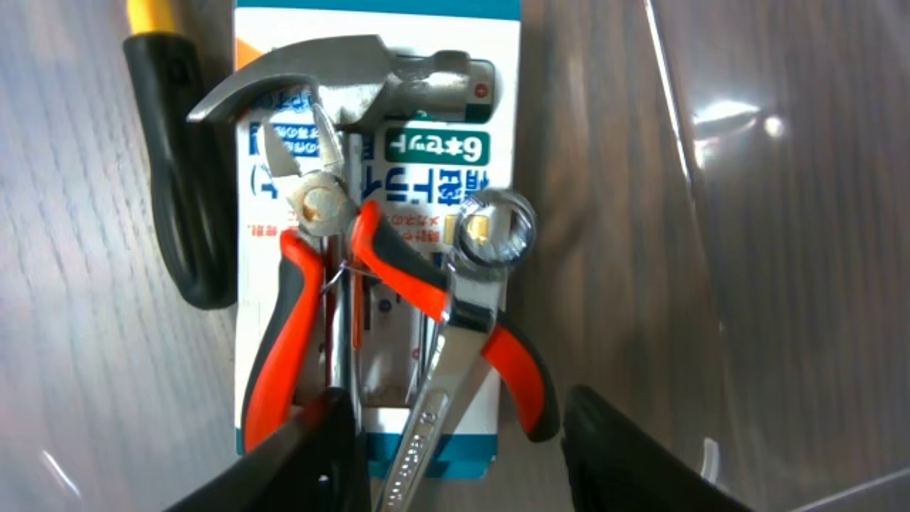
Which way and how far, horizontally and vertically, to line the fingers up with the screwdriver at x=194, y=189? Use a full sentence.

The horizontal and vertical correction to target the screwdriver at x=194, y=189 is 7.3 cm left and 3.4 cm up.

how far forward must the claw go to be level with the screwdriver at x=194, y=189
Use a full sentence.

The approach depth from the fingertips to the screwdriver at x=194, y=189 is about 5.3 cm.

